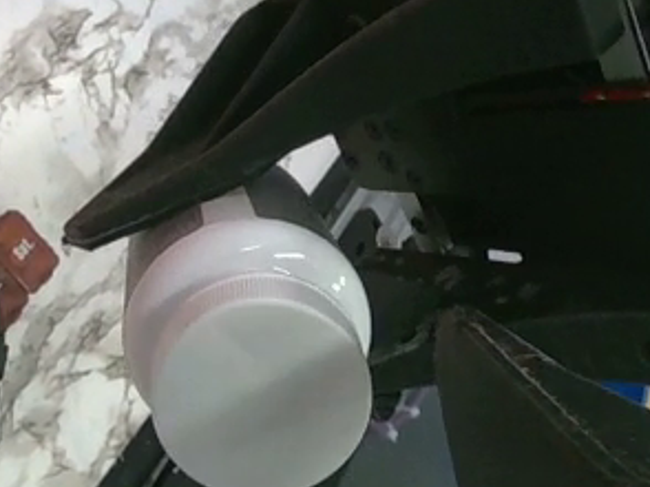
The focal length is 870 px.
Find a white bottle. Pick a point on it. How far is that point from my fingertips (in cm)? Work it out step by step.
Where the fingertips would meet: at (216, 321), depth ≈ 14.9 cm
White bottle: at (244, 302), depth ≈ 14.7 cm
Ahead = object depth - fingertip depth = 14.7 - 14.9 = -0.2 cm
Right of the fingertips ≈ 0.5 cm
Down from the fingertips ≈ -0.3 cm
Distance = sqrt(ahead^2 + right^2 + down^2) = sqrt((-0.2)^2 + 0.5^2 + (-0.3)^2) = 0.6 cm
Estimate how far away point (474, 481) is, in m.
0.126
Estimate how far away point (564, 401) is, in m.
0.098
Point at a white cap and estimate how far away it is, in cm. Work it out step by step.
Pixel: (259, 372)
Opposite edges: (154, 415), (364, 355)
Size in pixels = sqrt((364 - 154)^2 + (415 - 355)^2) = 218 px
True size ≈ 3.8 cm
Distance = focal length * true size / size in pixels = 870 * 3.8 / 218 = 15.2 cm
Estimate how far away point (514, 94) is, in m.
0.187
